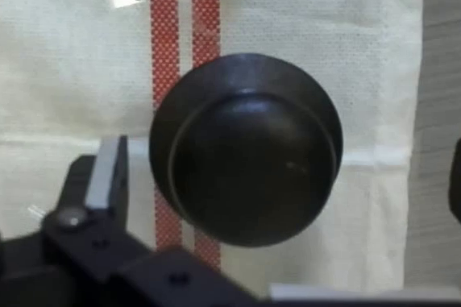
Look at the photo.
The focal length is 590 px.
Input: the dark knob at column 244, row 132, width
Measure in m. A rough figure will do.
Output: It measures about 0.05 metres.
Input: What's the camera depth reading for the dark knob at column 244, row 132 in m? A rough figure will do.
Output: Roughly 0.16 metres.
